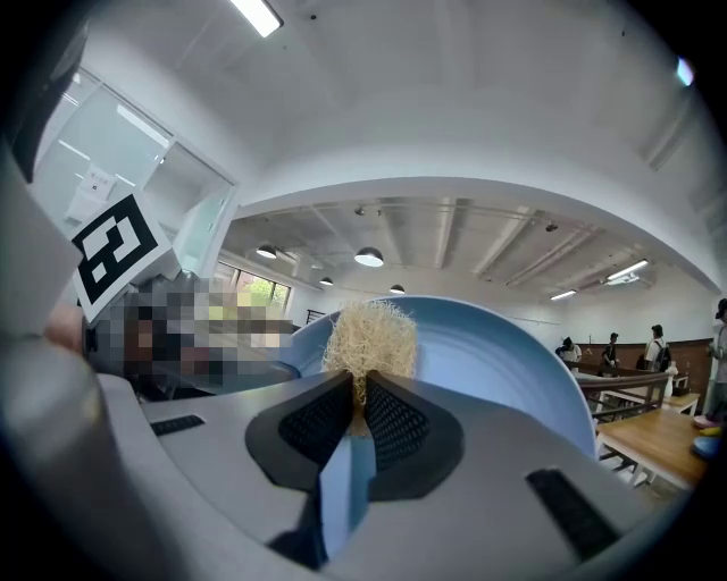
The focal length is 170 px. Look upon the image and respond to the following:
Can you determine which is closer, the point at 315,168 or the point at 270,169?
the point at 315,168

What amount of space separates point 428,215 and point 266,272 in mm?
5356

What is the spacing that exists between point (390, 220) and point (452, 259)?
8.779ft

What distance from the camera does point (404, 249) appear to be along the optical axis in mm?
5273

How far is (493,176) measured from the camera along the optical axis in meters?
0.847

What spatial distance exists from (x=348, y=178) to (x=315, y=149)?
814 millimetres

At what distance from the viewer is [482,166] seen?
89.1cm

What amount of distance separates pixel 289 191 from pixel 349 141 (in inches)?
30.27

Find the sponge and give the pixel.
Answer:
(369,340)

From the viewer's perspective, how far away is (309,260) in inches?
205.31

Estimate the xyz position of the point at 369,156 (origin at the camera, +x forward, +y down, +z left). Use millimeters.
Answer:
(1225, -1100, -54)

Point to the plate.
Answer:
(506, 369)

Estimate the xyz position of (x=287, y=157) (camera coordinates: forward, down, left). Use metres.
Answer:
(1.687, -1.586, 0.912)

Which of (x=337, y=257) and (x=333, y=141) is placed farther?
(x=337, y=257)

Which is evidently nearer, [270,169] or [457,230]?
[270,169]

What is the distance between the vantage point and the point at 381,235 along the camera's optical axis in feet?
15.046

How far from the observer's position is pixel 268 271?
5.483 meters

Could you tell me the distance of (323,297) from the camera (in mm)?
7335

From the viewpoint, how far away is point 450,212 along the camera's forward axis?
3232 millimetres
